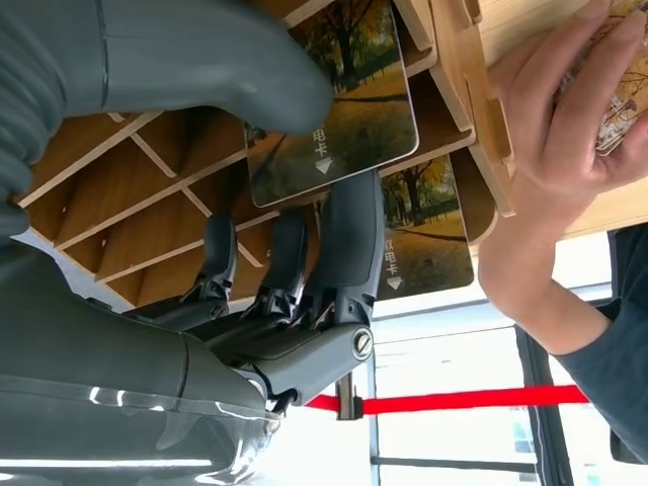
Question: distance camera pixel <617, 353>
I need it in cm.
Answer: Approx. 46.2 centimeters

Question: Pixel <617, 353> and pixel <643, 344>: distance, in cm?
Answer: Approx. 3.1 centimeters

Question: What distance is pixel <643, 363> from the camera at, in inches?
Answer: Approx. 18.2 inches

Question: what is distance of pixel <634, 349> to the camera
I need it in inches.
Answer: Approx. 18.2 inches

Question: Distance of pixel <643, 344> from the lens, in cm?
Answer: Approx. 46.6 centimeters

